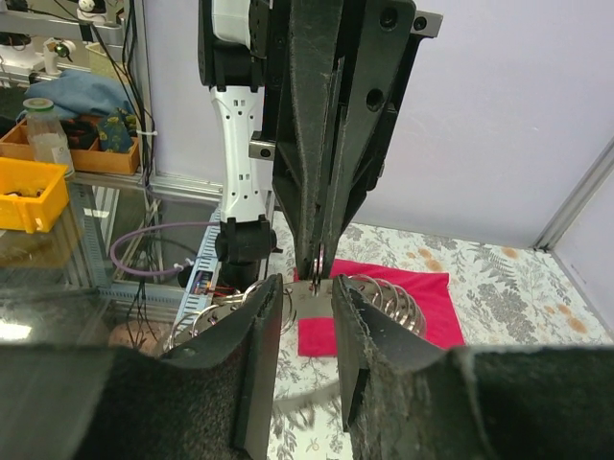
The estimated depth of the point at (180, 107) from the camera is 0.78 metres.
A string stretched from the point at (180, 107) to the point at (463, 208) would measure 0.71 metres.
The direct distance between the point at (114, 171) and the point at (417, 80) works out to 0.68 metres.
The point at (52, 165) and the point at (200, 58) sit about 0.40 metres from each other.
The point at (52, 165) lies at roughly 0.70 metres from the camera.
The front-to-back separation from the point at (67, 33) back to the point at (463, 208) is 0.29 metres.
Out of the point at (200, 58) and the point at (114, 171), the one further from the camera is the point at (114, 171).
